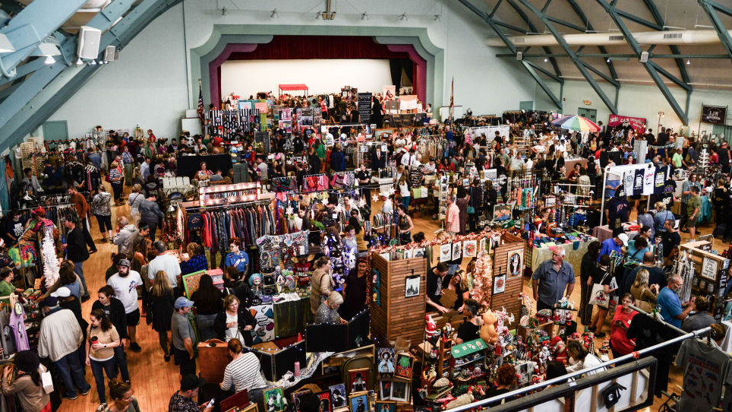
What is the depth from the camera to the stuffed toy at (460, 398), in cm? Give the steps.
Edge pixels: (445, 409), (472, 389)
Real size across the line of sight ≈ 27.1 cm
Size in pixels = √((472 − 445)² + (409 − 389)²) = 34 px
Focal length ≈ 540 px
Depth = focal length × real size / size in pixels = 540 × 27.1 / 34 = 430.4 cm
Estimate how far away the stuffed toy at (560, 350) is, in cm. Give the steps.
Edge pixels: (559, 335), (563, 364)
Real size across the line of sight ≈ 28.6 cm
Size in pixels = √((563 − 559)² + (364 − 335)²) = 29 px
Depth = focal length × real size / size in pixels = 540 × 28.6 / 29 = 532.6 cm
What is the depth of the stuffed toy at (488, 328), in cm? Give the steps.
Edge pixels: (488, 309), (488, 344)
Real size across the line of sight ≈ 34.7 cm
Size in pixels = 344 − 309 = 35 px
Depth = focal length × real size / size in pixels = 540 × 34.7 / 35 = 535.4 cm
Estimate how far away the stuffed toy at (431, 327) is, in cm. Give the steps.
Edge pixels: (430, 314), (430, 342)
Real size across the line of sight ≈ 29.0 cm
Size in pixels = 342 − 314 = 28 px
Depth = focal length × real size / size in pixels = 540 × 29.0 / 28 = 559.3 cm
